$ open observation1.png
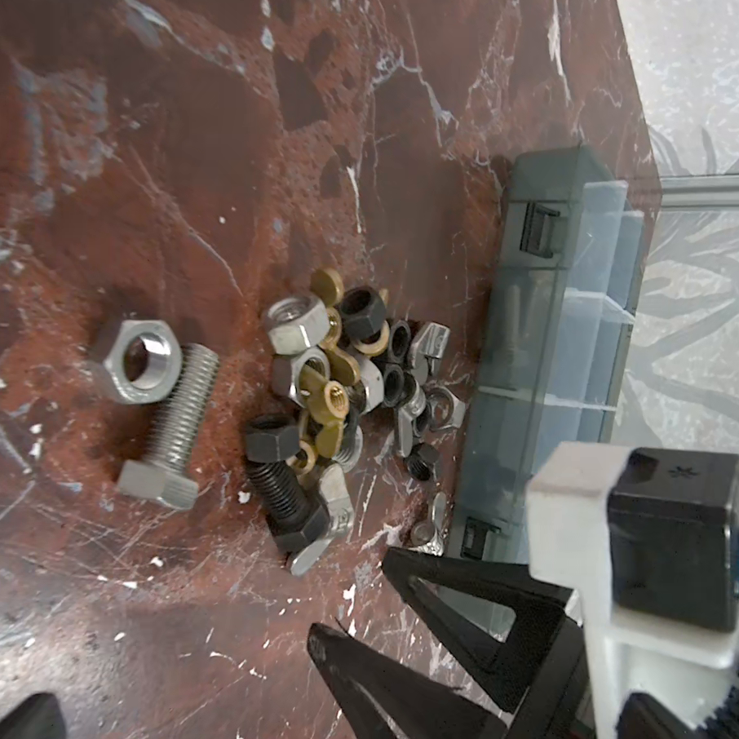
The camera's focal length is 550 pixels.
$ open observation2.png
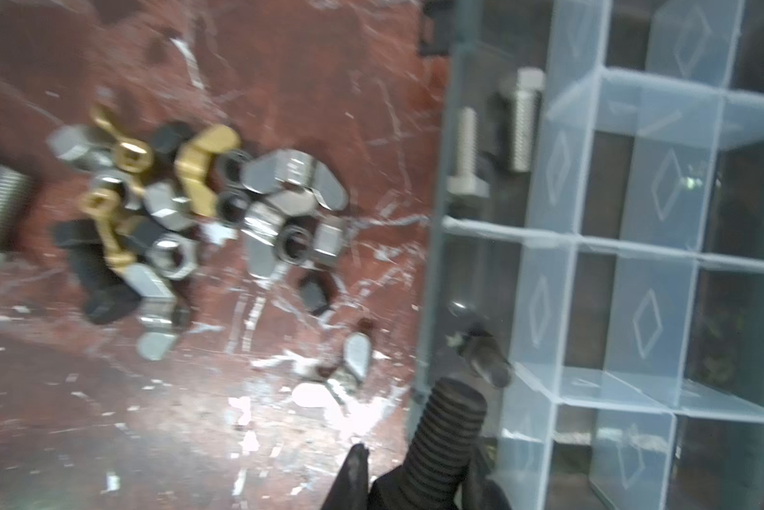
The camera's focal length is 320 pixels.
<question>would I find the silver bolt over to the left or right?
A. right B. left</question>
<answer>A</answer>
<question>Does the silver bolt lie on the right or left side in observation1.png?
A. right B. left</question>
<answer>B</answer>
